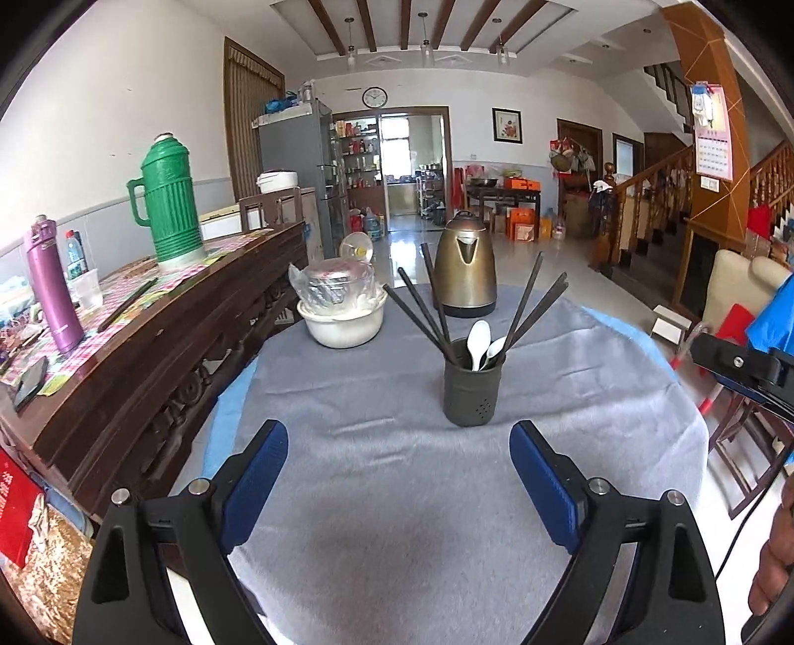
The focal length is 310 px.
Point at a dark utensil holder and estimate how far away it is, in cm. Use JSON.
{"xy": [469, 391], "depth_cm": 37.1}
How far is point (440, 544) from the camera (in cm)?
26.2
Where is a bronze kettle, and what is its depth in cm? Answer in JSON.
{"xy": [465, 270], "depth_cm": 63.1}
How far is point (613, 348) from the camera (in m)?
0.52
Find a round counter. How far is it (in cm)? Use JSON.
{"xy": [595, 397], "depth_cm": 41.5}
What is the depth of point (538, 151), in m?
3.75
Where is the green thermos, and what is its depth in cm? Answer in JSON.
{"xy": [168, 198], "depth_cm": 47.4}
